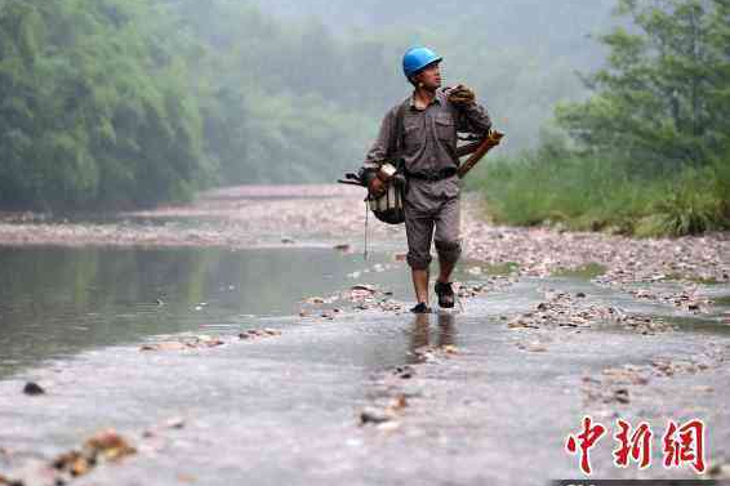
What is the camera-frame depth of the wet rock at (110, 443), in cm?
980.9
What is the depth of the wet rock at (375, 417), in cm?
1095.6
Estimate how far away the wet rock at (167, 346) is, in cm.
1594.2
